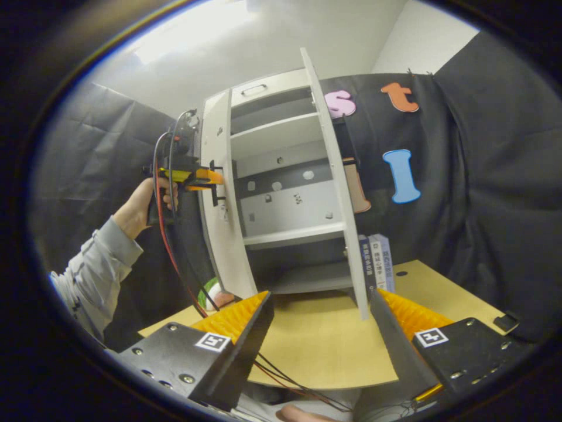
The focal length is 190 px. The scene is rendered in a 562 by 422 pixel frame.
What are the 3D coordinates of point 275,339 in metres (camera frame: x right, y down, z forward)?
(-0.044, 0.455, 0.463)

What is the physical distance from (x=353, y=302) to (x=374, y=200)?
0.536 meters

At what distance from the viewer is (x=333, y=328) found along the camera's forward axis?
46.3 cm

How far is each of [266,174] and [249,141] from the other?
0.215 meters

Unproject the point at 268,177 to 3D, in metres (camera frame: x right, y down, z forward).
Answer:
(-0.064, -0.180, 0.896)

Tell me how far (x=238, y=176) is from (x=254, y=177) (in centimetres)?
9.3

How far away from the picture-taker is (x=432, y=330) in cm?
5.2

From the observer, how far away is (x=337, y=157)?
0.990ft

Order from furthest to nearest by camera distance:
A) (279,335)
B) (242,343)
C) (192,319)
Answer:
(192,319) → (279,335) → (242,343)

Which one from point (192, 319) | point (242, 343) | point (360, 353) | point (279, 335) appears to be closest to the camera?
point (242, 343)

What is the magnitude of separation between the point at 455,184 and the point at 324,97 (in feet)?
2.925

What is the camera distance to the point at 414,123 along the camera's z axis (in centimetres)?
70.7

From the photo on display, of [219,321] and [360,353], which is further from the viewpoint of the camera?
[360,353]

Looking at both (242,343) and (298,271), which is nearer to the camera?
(242,343)

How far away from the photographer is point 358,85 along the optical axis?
0.783 meters

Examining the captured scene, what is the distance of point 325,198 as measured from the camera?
0.812 m

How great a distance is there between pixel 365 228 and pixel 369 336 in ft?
1.955

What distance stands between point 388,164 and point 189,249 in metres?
1.214

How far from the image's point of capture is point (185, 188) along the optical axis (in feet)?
1.273

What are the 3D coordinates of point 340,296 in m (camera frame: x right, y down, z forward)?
(0.229, 0.403, 0.669)

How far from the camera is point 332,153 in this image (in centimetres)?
30.6

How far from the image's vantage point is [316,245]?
2.794 feet

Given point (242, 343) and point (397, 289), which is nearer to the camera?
point (242, 343)
